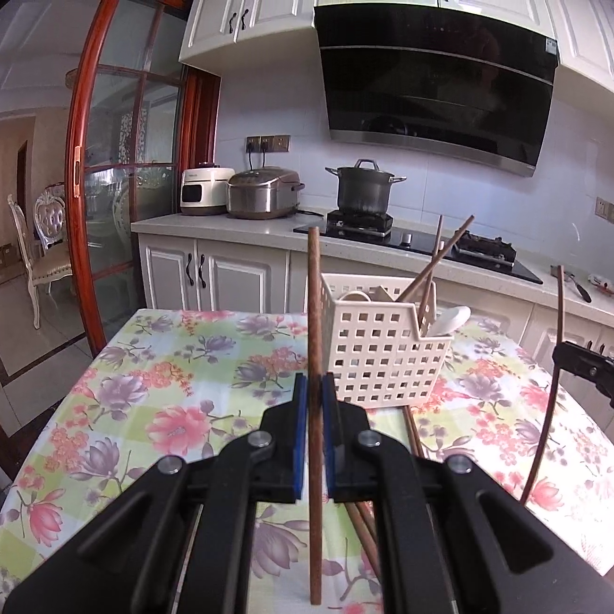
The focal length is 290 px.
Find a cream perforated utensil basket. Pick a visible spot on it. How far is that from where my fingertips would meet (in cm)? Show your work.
Where the fingertips would meet: at (314, 387), depth: about 13.1 cm
Cream perforated utensil basket: at (382, 361), depth: about 31.3 cm
Ahead = object depth - fingertip depth = 31.3 - 13.1 = 18.2 cm
Right of the fingertips: about 7.6 cm
Down from the fingertips: about 2.1 cm
Straight-line distance = sqrt(ahead^2 + right^2 + down^2) = sqrt(18.2^2 + 7.6^2 + 2.1^2) = 19.8 cm
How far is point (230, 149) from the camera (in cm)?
140.2
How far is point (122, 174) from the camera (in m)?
1.073
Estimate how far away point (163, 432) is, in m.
0.276
